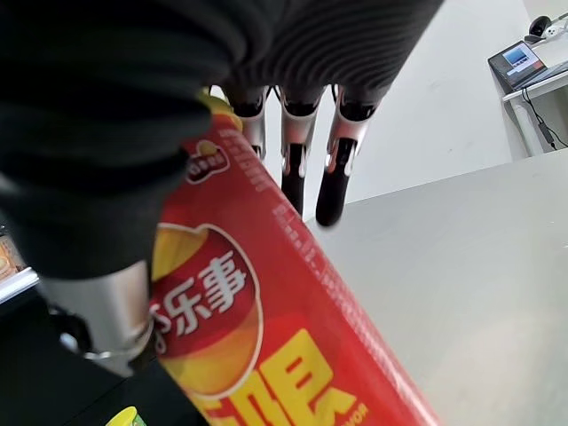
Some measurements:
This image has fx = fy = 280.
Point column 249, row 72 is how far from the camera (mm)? 74 mm.
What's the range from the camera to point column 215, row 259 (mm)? 79 mm.
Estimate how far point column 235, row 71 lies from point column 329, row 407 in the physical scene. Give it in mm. 91 mm.
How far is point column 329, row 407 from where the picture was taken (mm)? 74 mm.
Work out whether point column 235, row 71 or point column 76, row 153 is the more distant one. Point column 235, row 71.
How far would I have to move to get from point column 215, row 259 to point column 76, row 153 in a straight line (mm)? 43 mm.
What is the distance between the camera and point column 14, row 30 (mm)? 36 mm.
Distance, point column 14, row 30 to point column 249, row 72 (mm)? 50 mm.
